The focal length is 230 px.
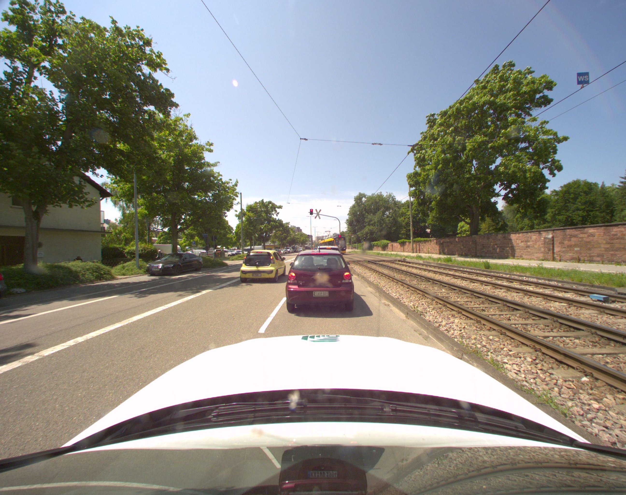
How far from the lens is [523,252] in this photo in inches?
668

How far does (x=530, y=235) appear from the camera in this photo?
16292mm

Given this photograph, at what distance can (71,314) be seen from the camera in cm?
583

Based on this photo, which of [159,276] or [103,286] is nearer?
[103,286]

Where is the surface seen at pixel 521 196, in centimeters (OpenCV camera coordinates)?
(1780, -422, 2042)

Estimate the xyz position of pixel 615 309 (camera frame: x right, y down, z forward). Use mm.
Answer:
(6380, 1339, 5005)

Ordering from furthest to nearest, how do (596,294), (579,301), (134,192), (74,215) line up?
(74,215) → (134,192) → (596,294) → (579,301)

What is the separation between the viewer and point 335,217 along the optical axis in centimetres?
3018

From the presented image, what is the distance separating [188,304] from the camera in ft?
21.2

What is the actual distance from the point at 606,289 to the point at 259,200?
49.0 meters

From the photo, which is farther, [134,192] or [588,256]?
[134,192]

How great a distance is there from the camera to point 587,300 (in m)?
6.19

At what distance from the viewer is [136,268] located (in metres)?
16.0

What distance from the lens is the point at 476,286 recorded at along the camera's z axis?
8.56m

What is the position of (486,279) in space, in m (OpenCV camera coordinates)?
(7.46, 1.45, 10.32)

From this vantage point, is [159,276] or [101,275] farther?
[159,276]

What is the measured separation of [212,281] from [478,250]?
22697 mm

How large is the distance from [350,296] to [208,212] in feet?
73.3

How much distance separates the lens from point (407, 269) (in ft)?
50.7

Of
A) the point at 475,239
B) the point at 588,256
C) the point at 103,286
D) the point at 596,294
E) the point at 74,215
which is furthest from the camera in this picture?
the point at 475,239

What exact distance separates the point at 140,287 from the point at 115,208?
23.3 metres

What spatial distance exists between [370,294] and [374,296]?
0.89 ft

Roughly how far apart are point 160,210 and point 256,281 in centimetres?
1356
